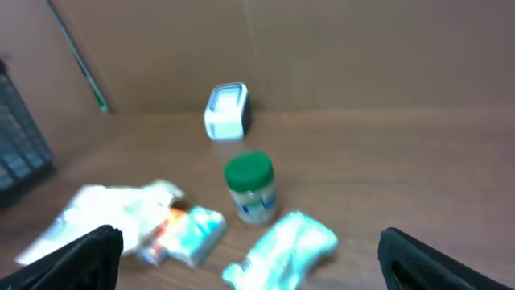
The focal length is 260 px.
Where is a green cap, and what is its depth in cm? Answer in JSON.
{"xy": [249, 169], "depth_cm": 34.5}
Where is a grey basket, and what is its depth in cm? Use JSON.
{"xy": [26, 155], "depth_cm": 57.8}
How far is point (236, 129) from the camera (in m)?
0.583
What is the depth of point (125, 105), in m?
0.978
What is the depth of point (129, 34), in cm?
78.5
